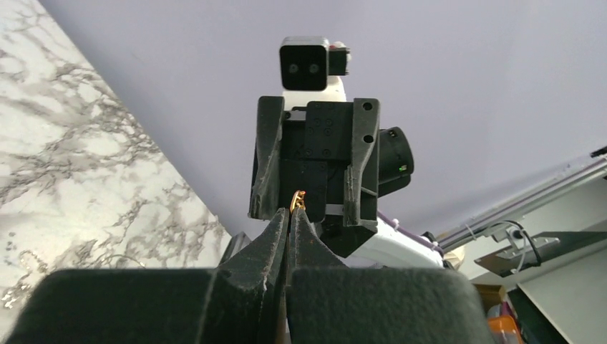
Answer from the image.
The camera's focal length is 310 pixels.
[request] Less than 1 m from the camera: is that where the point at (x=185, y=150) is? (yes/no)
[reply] yes
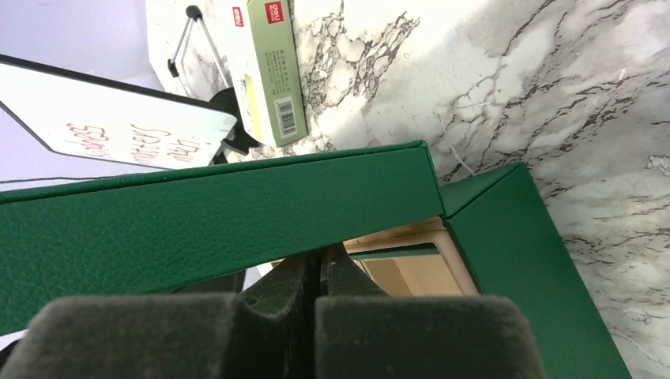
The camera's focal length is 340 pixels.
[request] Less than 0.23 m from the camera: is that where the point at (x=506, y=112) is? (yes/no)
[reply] yes
